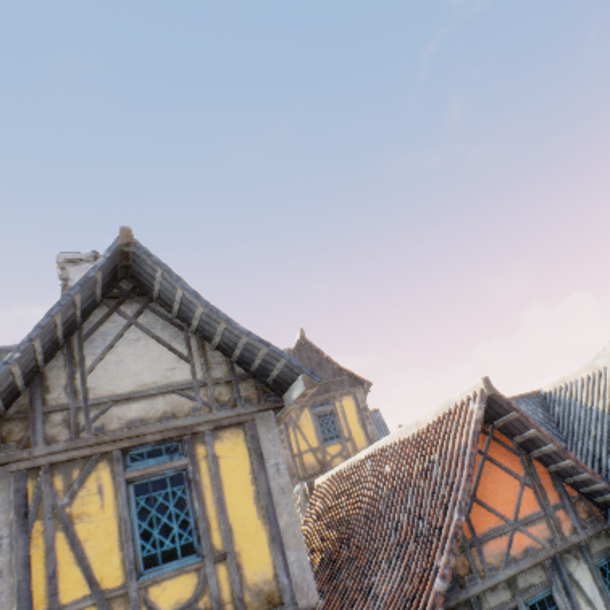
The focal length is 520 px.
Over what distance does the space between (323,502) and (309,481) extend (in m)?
7.45

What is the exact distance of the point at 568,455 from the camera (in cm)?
879

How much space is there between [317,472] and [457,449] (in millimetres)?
13232

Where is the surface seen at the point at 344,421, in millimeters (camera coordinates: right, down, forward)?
(1792, 4965, 22047)

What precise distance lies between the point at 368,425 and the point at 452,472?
13880 millimetres

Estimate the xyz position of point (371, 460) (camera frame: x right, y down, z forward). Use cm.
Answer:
(167, 375, 1245)

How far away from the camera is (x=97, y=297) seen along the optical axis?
8.77 metres

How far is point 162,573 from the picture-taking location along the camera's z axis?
7.58 metres

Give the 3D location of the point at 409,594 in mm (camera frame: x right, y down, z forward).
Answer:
(1604, 4355, 7794)

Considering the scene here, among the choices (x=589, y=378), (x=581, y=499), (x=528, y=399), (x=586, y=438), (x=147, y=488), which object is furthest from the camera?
(x=528, y=399)

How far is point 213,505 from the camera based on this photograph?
819 centimetres

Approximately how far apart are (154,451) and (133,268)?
301cm

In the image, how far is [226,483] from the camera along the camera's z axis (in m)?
8.40

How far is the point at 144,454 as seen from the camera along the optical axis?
8261mm

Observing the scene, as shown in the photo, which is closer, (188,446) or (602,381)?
(188,446)

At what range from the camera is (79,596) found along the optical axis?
725 cm

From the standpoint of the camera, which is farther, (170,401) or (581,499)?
(581,499)

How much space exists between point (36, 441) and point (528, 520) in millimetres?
7854

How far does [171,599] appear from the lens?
750 cm

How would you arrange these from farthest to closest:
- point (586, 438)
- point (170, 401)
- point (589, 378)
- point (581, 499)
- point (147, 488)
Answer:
point (589, 378) > point (586, 438) > point (581, 499) > point (170, 401) > point (147, 488)

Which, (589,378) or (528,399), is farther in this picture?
(528,399)

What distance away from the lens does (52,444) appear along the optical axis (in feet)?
25.9

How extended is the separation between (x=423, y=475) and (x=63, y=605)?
5.71 meters
